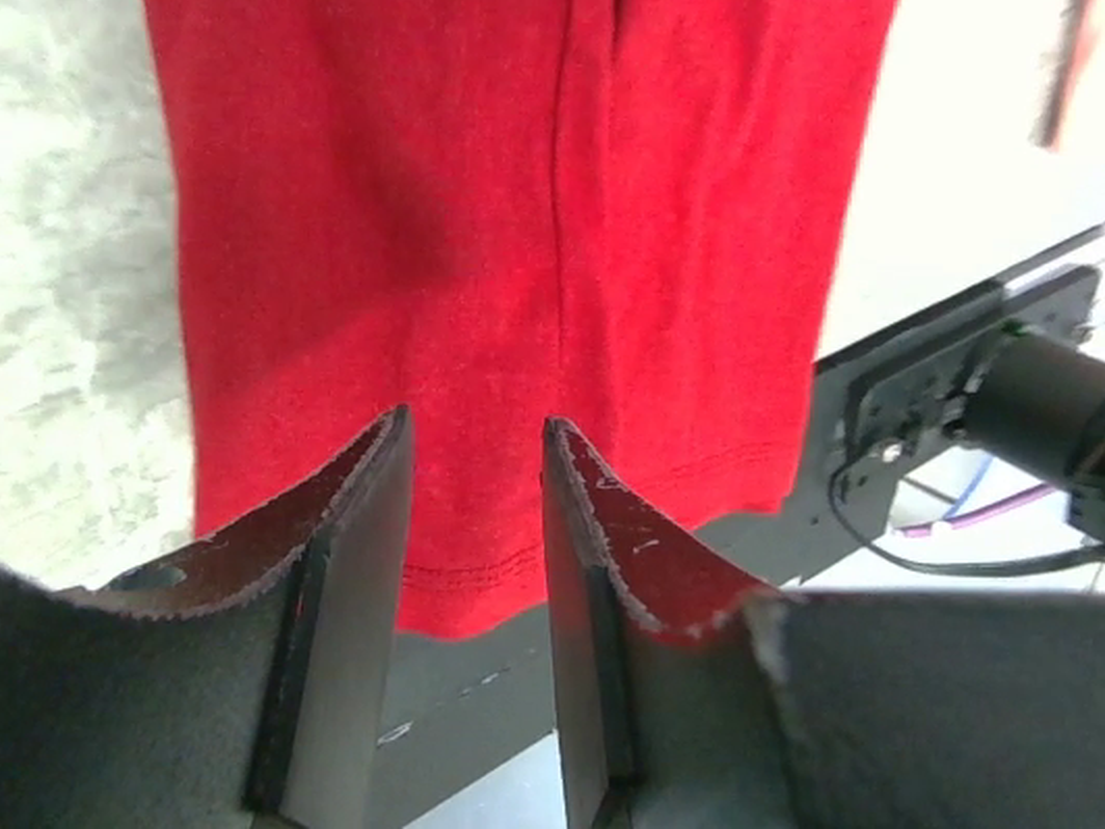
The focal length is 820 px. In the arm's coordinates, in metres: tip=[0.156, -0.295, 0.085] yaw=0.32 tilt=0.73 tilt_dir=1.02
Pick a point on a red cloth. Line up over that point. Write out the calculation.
Red cloth: pixel (518, 100)
Where the gripper would land: (328, 306)
Error right in the image ≈ 0.054 m
Error up in the image ≈ 0.046 m
Image right, in the arm's axes = (cos(yaw), sin(yaw)) = (cos(0.32), sin(0.32)) = (0.949, 0.315)
Image up, in the arm's axes = (-sin(yaw), cos(yaw)) = (-0.315, 0.949)
Move = error right * image right + error up * image up = 0.054 * (0.949, 0.315) + 0.046 * (-0.315, 0.949) = (0.037, 0.061) m
Target = tip + move = (0.156, -0.295) + (0.037, 0.061) = (0.193, -0.234) m
Distance to move = sqrt(0.037^2 + 0.061^2) = 0.071 m
Lined up to begin with (within 0.02 m)? 0.071 >= 0.02, so no
